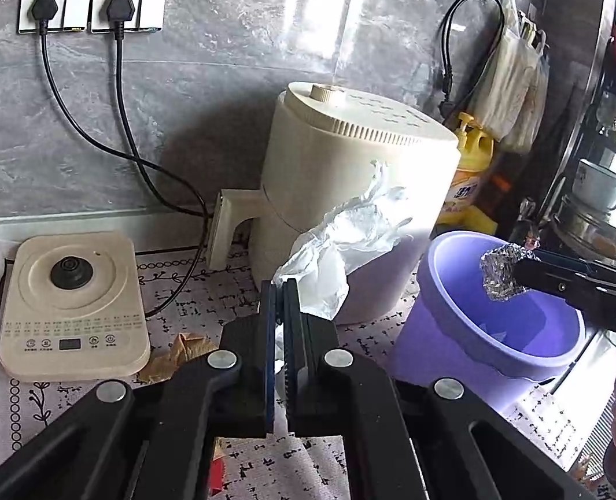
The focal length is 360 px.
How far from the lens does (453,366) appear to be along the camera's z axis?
0.280m

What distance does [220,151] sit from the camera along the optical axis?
47.2 centimetres

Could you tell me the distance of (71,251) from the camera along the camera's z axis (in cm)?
39.3

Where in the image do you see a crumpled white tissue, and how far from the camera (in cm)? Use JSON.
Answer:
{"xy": [342, 237], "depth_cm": 14.5}

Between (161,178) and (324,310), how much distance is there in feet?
1.279

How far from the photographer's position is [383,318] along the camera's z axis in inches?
19.03

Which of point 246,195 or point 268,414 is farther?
point 246,195

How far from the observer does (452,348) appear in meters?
0.274

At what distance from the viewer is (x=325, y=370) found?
8.1cm

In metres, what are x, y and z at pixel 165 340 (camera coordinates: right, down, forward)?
(-0.156, 0.106, 0.369)

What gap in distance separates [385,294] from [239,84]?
0.329 metres

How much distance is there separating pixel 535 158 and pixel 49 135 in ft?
3.107

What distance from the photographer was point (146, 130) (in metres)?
0.401

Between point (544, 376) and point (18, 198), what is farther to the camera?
point (18, 198)

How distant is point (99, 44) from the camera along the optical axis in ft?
0.994

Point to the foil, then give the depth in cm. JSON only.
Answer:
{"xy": [500, 272], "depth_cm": 22.4}

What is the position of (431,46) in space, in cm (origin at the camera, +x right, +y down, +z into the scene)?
(22.8, -34.9, 52.8)

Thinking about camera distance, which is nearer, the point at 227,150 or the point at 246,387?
the point at 246,387

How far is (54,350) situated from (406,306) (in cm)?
45.6
